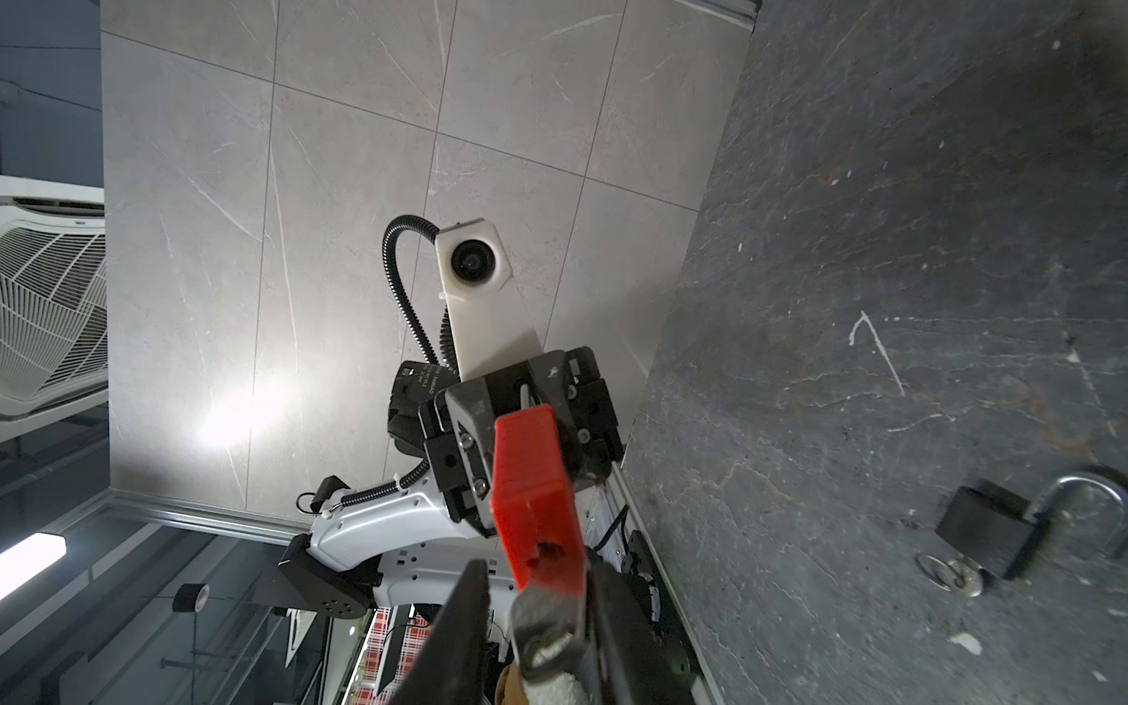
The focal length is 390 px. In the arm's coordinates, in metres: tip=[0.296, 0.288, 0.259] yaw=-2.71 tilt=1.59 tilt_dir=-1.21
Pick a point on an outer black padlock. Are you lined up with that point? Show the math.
Outer black padlock: pixel (981, 530)
Going straight down, the gripper lands at: (564, 584)
Offset right in the picture ≈ -0.002 m
Offset up in the picture ≈ 0.081 m
Picture right, in the arm's axes = (cos(yaw), sin(yaw)) = (cos(-2.71), sin(-2.71)) = (-0.908, -0.418)
Picture up, in the arm's axes = (-sin(yaw), cos(yaw)) = (0.418, -0.908)
Move = offset right · picture right + offset up · picture up = -0.002 · (-0.908, -0.418) + 0.081 · (0.418, -0.908) = (0.036, -0.073) m
New position = tip + move = (0.296, 0.288) + (0.036, -0.073) = (0.332, 0.215) m
Length of the move = √(0.036² + (-0.073)²) = 0.081 m
Lined up (within 0.02 m)? 0.081 ≥ 0.02, so no
